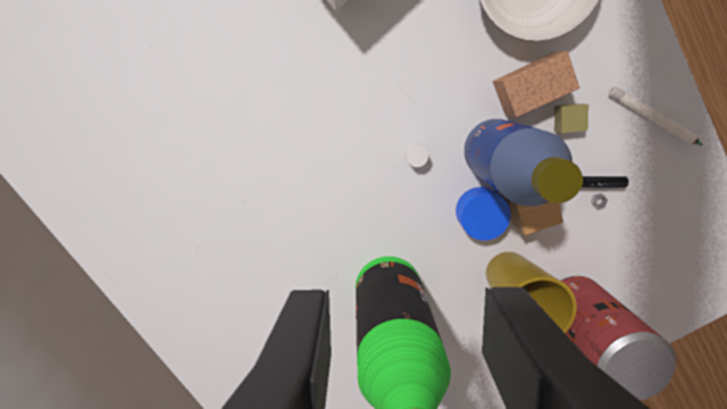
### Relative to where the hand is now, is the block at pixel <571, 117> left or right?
Right.

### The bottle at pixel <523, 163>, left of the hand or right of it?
Right.

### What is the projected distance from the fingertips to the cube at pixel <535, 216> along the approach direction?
31.4 cm.

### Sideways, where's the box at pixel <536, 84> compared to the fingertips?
Right: 14.1 cm.

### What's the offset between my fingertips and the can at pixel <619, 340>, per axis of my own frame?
Right: 19.9 cm, down: 14.7 cm, forward: 23.5 cm.

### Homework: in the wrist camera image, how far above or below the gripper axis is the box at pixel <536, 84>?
Up: 5.4 cm.

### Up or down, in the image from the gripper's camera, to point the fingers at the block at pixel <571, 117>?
Up.

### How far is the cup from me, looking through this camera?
45.5 cm.

